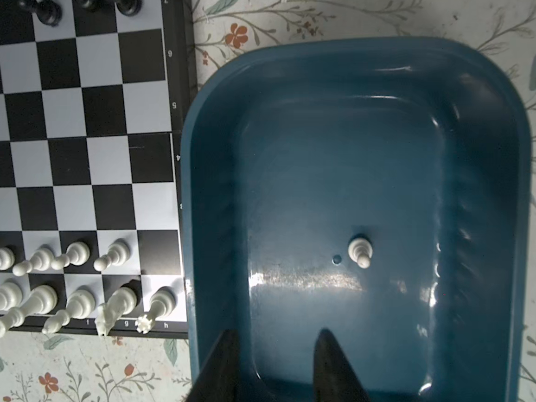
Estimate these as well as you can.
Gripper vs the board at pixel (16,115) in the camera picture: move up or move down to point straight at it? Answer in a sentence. Aiming the end effector at the board requires, in the camera image, a move up.
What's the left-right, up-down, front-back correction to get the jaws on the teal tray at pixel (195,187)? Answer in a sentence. My fingers reach the teal tray once I move 1.7 inches to the left, 0.2 inches up and 3.3 inches forward.
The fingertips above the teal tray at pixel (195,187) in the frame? No.
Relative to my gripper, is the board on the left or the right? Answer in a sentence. To center on the board, the arm must translate left.
